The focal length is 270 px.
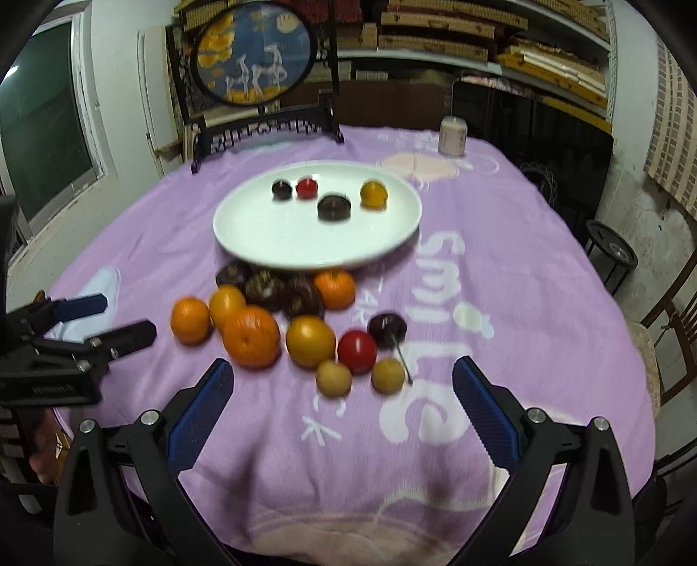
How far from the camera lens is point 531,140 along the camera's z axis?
5.542 feet

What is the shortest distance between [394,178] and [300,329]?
0.272 meters

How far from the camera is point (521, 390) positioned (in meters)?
0.165

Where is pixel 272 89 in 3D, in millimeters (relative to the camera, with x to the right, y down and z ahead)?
(-180, -485, 518)

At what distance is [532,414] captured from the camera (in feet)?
0.198

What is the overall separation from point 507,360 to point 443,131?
53.4 centimetres

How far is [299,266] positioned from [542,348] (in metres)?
0.232

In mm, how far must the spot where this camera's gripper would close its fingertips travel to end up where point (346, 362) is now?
59

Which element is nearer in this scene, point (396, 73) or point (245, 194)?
point (245, 194)

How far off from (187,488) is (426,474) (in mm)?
160

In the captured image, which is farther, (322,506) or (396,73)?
(396,73)

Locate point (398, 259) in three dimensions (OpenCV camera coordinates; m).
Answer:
(0.058, -0.027, 0.285)

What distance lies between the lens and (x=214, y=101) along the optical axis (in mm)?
488

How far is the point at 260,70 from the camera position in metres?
0.470

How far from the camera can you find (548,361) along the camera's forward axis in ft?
0.586

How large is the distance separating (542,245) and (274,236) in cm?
35.3

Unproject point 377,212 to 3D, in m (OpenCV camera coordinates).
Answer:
(0.042, -0.093, 0.340)

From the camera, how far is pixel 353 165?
0.396 meters

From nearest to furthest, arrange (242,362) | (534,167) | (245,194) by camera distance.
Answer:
(242,362) → (245,194) → (534,167)

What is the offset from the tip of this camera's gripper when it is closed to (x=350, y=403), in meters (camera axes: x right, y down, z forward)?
(0.003, 0.047, 0.046)

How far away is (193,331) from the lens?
197 millimetres

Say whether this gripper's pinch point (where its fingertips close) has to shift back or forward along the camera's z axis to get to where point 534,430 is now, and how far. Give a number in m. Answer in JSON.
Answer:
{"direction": "back", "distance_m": 0.075}

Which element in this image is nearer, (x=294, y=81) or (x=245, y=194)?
(x=245, y=194)

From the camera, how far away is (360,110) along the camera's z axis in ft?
3.646

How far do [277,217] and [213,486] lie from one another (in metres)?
0.312

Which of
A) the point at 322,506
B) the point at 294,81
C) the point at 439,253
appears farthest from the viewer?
the point at 294,81

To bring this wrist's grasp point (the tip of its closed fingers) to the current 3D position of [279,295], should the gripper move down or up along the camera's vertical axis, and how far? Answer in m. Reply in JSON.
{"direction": "up", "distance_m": 0.027}
